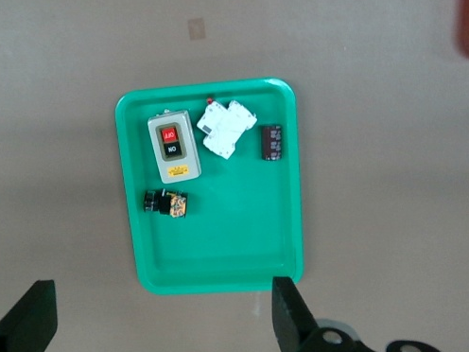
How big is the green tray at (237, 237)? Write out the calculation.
Physical size ≈ 32.9 cm
Edge pixels: (203, 84), (220, 290)
Apparent size = √((220 - 203)² + (290 - 84)²) = 207 px
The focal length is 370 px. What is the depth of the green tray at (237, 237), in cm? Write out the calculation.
Depth = focal length × physical size / apparent size = 370 × 32.9 / 207 = 58.8 cm
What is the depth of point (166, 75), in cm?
55.1
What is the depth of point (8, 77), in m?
0.574
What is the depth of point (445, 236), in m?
0.562
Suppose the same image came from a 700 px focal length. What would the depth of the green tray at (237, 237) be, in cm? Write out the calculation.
Depth = focal length × physical size / apparent size = 700 × 32.9 / 207 = 111.3 cm
